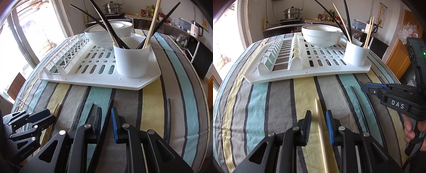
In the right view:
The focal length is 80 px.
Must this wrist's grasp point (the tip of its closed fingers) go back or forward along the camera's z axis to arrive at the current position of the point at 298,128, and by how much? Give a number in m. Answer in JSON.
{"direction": "back", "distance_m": 0.055}

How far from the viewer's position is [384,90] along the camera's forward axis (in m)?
0.093

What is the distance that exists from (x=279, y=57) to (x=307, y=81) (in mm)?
129

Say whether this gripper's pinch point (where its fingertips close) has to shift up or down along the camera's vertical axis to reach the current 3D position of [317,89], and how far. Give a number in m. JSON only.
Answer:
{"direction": "up", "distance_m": 0.038}

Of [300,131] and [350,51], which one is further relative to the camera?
[350,51]

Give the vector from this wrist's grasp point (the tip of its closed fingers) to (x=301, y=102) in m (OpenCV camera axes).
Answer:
(-0.029, -0.015, 0.008)

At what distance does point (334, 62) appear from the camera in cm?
20.9

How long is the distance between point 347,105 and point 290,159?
128 mm

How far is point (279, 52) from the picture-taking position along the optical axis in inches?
9.13

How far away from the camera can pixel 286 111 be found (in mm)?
126

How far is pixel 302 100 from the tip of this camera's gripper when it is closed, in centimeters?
3.6

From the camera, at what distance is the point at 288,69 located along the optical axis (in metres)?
0.170

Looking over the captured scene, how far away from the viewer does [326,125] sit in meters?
0.120

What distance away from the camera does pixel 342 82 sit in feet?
0.579

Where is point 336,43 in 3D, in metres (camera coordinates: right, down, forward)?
(0.063, -0.167, 0.246)

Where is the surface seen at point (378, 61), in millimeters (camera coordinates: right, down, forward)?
(285, -142, 290)

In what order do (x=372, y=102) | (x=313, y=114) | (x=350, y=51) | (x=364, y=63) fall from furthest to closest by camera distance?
(x=364, y=63), (x=350, y=51), (x=372, y=102), (x=313, y=114)

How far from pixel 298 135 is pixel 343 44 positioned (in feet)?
1.225

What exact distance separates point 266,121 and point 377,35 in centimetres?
220.7

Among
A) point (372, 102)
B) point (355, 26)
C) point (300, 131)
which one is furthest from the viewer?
point (355, 26)

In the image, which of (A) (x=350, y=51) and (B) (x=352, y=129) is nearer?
(B) (x=352, y=129)

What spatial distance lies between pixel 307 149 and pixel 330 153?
0.113 ft

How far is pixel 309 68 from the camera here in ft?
0.591

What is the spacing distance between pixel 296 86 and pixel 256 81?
0.093 meters

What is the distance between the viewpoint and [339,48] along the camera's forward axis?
10.83 inches

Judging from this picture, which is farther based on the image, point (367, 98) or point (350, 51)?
point (350, 51)

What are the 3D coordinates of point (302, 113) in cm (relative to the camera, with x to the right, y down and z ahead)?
(-2.5, 3.6, 12.8)
